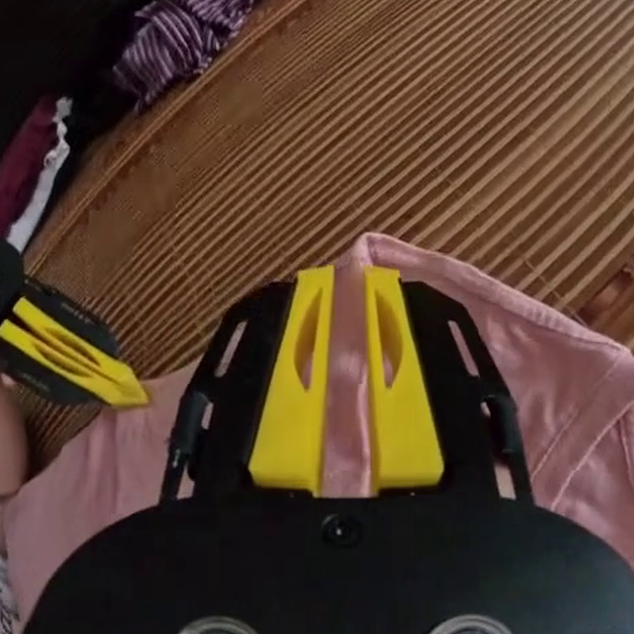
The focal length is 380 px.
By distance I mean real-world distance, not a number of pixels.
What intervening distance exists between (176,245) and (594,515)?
415 millimetres

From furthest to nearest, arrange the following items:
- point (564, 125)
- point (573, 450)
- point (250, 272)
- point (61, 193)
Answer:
1. point (61, 193)
2. point (250, 272)
3. point (564, 125)
4. point (573, 450)

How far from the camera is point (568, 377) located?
0.183 metres

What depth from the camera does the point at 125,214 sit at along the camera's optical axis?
0.470m

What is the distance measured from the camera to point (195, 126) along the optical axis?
44.5 cm

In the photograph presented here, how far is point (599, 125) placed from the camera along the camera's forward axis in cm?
19.6

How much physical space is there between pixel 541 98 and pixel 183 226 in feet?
1.199

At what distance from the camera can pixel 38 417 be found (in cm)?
45.9

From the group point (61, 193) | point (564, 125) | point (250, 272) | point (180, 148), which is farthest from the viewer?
point (61, 193)

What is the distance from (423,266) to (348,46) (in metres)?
0.285

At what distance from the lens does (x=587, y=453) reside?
16.8cm

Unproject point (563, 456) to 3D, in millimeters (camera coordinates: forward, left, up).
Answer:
(176, -128, -82)

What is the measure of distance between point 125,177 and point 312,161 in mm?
345

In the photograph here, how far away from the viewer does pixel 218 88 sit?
449mm

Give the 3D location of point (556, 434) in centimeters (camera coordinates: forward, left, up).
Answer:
(18.1, -12.6, -7.0)

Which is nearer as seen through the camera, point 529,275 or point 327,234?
point 529,275

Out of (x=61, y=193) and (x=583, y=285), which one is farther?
(x=61, y=193)

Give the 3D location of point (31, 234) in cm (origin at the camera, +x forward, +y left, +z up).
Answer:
(65.9, 59.9, 13.7)

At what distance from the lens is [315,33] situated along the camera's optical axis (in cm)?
38.1

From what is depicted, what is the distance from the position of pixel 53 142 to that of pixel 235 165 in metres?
0.473

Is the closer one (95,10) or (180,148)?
(180,148)

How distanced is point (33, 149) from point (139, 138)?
26.4 centimetres

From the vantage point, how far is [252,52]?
43.8 cm
